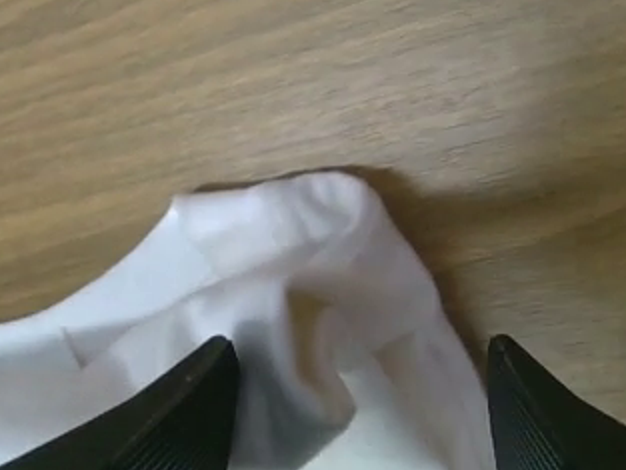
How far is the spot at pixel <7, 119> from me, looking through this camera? Depth: 23.0 cm.
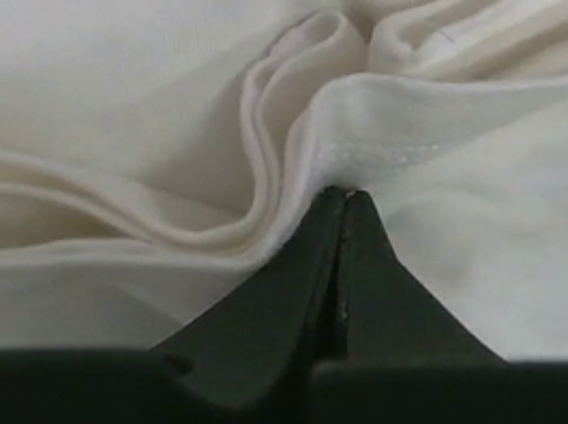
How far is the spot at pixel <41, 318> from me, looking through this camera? Depth: 13.2 cm.
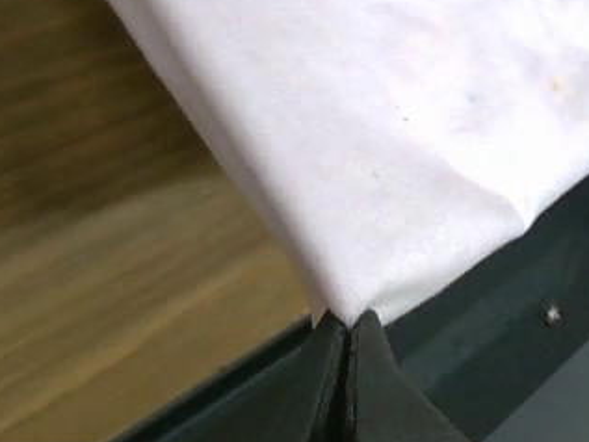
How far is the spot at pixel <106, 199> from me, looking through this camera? Depth: 20.7 cm.
